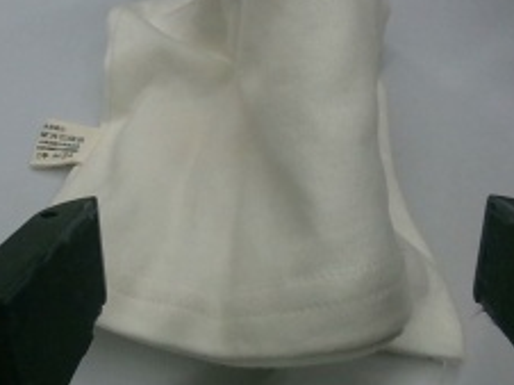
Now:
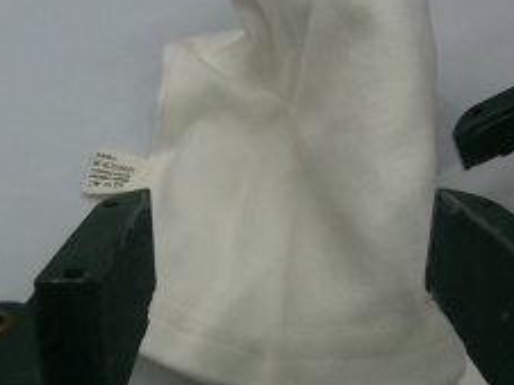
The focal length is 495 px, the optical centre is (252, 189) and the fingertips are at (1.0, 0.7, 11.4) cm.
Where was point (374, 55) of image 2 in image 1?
[308, 3]
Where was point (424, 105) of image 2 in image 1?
[361, 52]
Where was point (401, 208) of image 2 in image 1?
[338, 156]
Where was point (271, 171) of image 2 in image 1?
[220, 133]
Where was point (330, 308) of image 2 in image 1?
[275, 263]
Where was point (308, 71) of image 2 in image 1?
[247, 25]
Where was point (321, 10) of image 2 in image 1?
out of view
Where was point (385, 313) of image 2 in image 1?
[326, 262]
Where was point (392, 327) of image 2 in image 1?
[334, 276]
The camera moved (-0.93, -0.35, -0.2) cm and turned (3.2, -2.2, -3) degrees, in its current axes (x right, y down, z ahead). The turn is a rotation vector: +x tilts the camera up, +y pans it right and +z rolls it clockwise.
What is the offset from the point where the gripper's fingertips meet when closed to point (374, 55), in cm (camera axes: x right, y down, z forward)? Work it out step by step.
In image 1: (308, 3)
Lens distortion: small
Corrected for the turn = (308, 3) rotated by (-3.2, 2.2, 3) degrees = (335, 37)
Shift in x = 335 - 374 = -39 px
Pixels from centre = 335 - 252 = 83 px
Depth = (focal length * move right - pixels from centre * move ahead) / shift = (495 * (-0.93) - 83 * (-0.2)) / (-39) = (-460.35 - (-16.6)) / (-39) = -443.75 / (-39) = 11.4 cm
Right of the camera = (x - centre x) * depth / focal length = (374 - 252) * 11.4 / 495 = 2.8 cm
Down from the camera = (y - centre y) * depth / focal length = (55 - 189) * 11.4 / 495 = -3.1 cm
Offset = (right, down, depth) - fingertips = (2.8, -3.1, 11.4) - (1.0, 0.7, 11.4) = (1.8, -3.8, 0.0) cm
Between the fingers? no
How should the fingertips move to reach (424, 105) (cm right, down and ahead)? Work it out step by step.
In image 1: (361, 52)
Lens distortion: small
Corrected for the turn = (361, 52) rotated by (-3.2, 2.2, 3) degrees = (386, 87)
Shift in x = 386 - 424 = -38 px
Pixels from centre = 386 - 252 = 134 px
Depth = (focal length * move right - pixels from centre * move ahead) / shift = (495 * (-0.93) - 134 * (-0.2)) / (-38) = (-460.35 - (-26.8)) / (-38) = -433.55 / (-38) = 11.4 cm
Right of the camera = (x - centre x) * depth / focal length = (424 - 252) * 11.4 / 495 = 4.0 cm
Down from the camera = (y - centre y) * depth / focal length = (105 - 189) * 11.4 / 495 = -1.9 cm
Offset = (right, down, depth) - fingertips = (4.0, -1.9, 11.4) - (1.0, 0.7, 11.4) = (3.0, -2.6, 0.0) cm
Between the fingers? no
